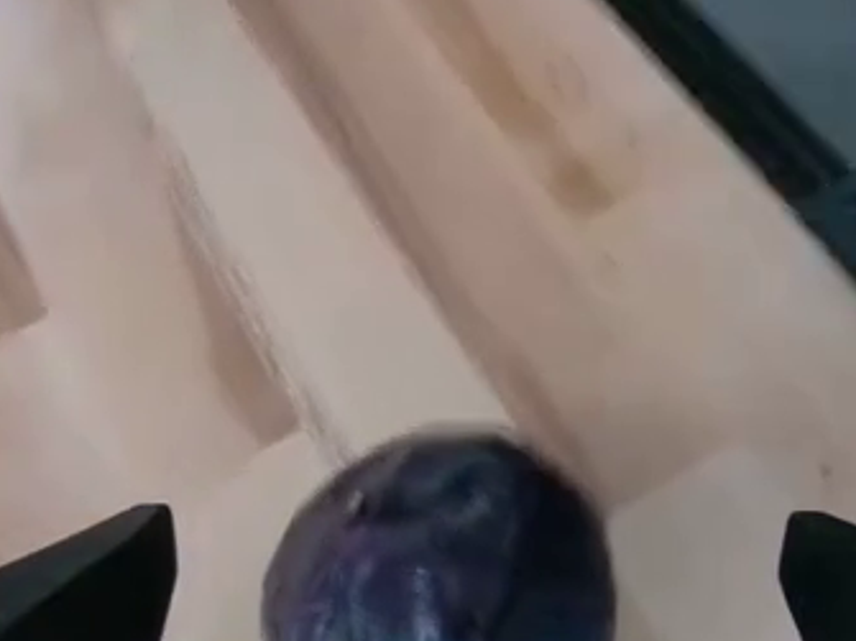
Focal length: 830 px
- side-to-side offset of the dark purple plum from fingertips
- left by 8 mm
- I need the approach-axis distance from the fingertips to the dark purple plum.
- 18 mm
